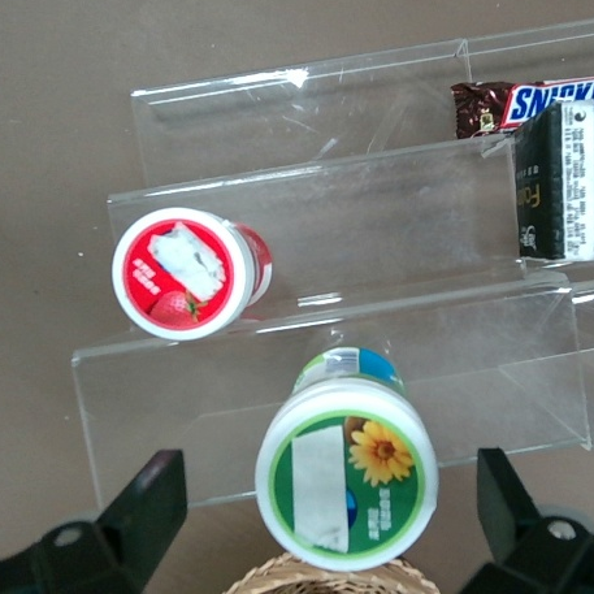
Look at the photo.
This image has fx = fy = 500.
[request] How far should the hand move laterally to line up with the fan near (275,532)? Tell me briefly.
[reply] I don't see any fan in this image.
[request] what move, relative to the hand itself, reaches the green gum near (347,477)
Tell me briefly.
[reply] Approximately 0.2 inches to the right, 0.0 inches down and 0.5 inches back.
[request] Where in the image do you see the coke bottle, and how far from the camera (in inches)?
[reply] I can't see the coke bottle here.
